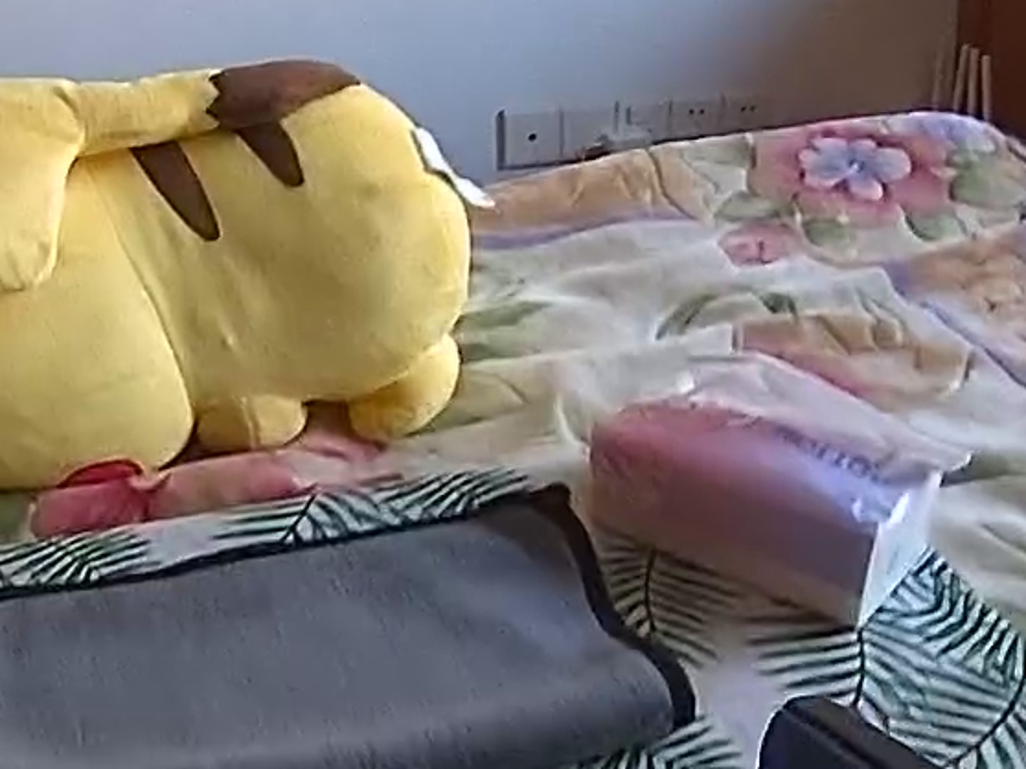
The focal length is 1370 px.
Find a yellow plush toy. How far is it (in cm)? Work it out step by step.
Position in the image: (65, 276)
Opposite edges: (17, 80), (105, 462)
Span in pixels = √((105 - 17)² + (462 - 80)²) = 392 px
Real span ≈ 22.2 cm
Distance from the camera = focal length · real span / span in pixels = 1370 · 22.2 / 392 = 77.6 cm
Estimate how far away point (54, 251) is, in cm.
72.8
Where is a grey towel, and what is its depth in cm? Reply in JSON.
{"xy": [260, 683], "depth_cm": 56.3}
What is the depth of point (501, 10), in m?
1.794
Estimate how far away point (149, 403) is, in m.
0.767
